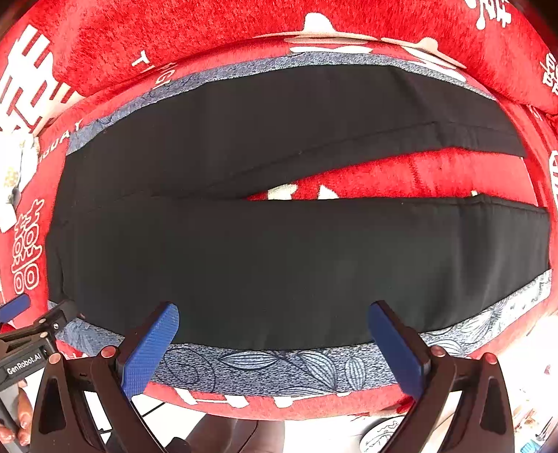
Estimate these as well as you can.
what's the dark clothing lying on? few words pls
red plush fabric with white patterns
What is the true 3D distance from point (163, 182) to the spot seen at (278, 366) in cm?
23.8cm.
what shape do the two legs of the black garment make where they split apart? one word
V
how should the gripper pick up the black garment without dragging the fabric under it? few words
pinch only the garment, lift gently
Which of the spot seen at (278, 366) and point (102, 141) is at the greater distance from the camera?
Point (102, 141).
